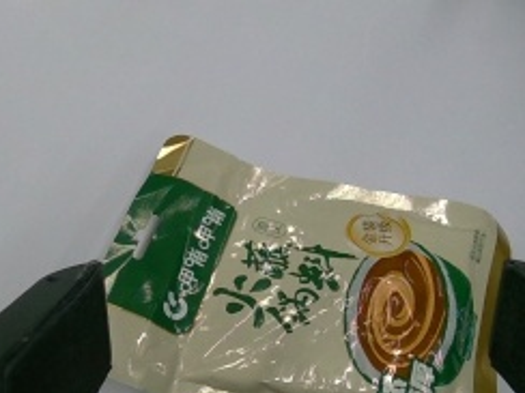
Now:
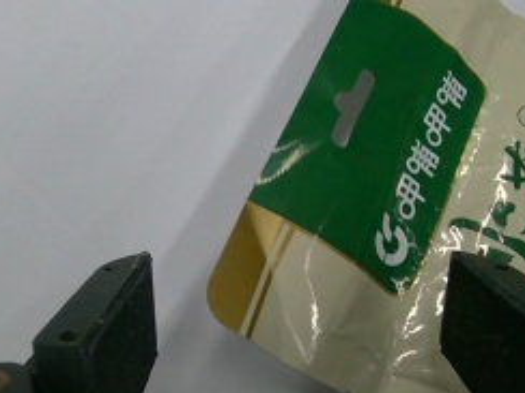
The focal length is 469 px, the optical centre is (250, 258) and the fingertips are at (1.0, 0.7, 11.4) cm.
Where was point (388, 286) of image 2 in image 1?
[173, 331]
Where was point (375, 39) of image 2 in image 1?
[160, 197]
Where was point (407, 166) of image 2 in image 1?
[185, 263]
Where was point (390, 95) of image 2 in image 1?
[170, 226]
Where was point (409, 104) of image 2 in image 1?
[184, 229]
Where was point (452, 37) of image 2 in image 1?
[212, 187]
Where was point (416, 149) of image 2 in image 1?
[191, 252]
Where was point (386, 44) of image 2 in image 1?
[166, 199]
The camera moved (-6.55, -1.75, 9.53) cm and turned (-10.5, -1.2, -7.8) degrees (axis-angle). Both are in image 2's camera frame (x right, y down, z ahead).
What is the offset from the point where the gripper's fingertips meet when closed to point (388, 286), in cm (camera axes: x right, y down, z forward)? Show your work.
In image 1: (173, 331)
Lens distortion: small
Without the rotation = (173, 331) rotated by (10.5, 1.2, 7.8) degrees = (180, 234)
Parallax in x = 180 − 388 = -208 px
Pixels from centre = 180 − 250 = -70 px
Depth = (focal length × move right − pixels from centre × move ahead) ÷ parallax = (469 × (-6.55) − (-70) × 9.53) ÷ (-208) = (-3071.95 − (-667.1)) ÷ (-208) = -2404.85 ÷ (-208) = 11.6 cm
Right of the camera = (x − centre x) × depth ÷ focal length = (388 − 250) × 11.6 ÷ 469 = 3.4 cm
Down from the camera = (y − centre y) × depth ÷ focal length = (286 − 258) × 11.6 ÷ 469 = 0.7 cm
Offset = (right, down, depth) − fingertips = (3.4, 0.7, 11.6) − (1.0, 0.7, 11.4) = (2.4, 0.0, 0.2) cm
Between the fingers? maybe
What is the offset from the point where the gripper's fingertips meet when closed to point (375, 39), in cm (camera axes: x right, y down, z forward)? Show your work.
In image 1: (160, 197)
Lens distortion: small
Without the rotation = (160, 197) rotated by (10.5, 1.2, 7.8) degrees = (182, 95)
Parallax in x = 182 − 375 = -193 px
Pixels from centre = 182 − 250 = -68 px
Depth = (focal length × move right − pixels from centre × move ahead) ÷ parallax = (469 × (-6.55) − (-68) × 9.53) ÷ (-193) = (-3071.95 − (-648.04)) ÷ (-193) = -2423.91 ÷ (-193) = 12.6 cm
Right of the camera = (x − centre x) × depth ÷ focal length = (375 − 250) × 12.6 ÷ 469 = 3.4 cm
Down from the camera = (y − centre y) × depth ÷ focal length = (39 − 258) × 12.6 ÷ 469 = -5.9 cm
Offset = (right, down, depth) − fingertips = (3.4, -5.9, 12.6) − (1.0, 0.7, 11.4) = (2.4, -6.6, 1.2) cm
Between the fingers? no
